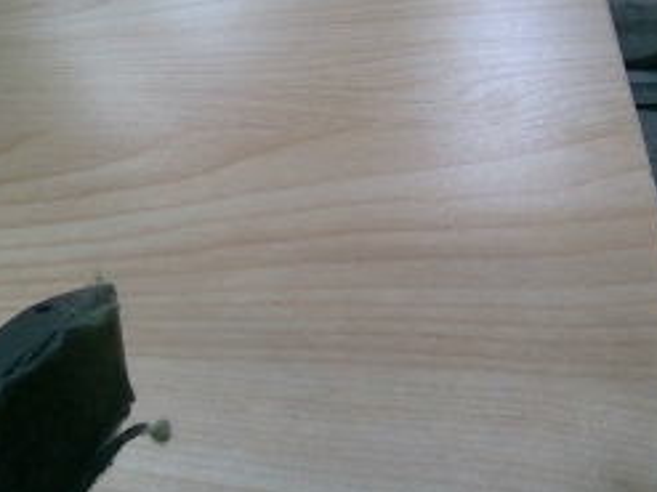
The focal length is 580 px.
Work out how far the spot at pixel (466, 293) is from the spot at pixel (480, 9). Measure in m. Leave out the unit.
0.138
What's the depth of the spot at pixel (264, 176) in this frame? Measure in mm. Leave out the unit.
177
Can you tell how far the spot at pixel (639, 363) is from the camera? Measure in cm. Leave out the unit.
11.9
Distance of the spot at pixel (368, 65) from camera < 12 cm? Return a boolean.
False
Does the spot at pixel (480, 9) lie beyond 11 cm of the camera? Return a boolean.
True
